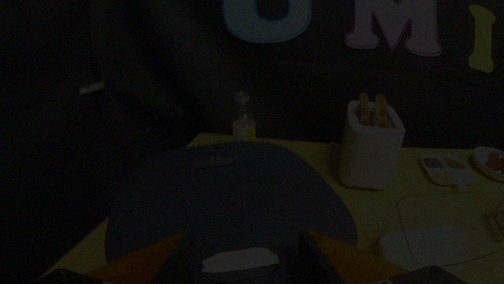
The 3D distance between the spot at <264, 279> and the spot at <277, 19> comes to 29.3 inches.
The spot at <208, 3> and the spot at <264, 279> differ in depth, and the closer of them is the spot at <264, 279>.
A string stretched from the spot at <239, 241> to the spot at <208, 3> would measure 30.9 inches.
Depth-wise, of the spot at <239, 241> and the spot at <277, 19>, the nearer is the spot at <239, 241>.
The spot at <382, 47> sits 24.6 inches from the camera.
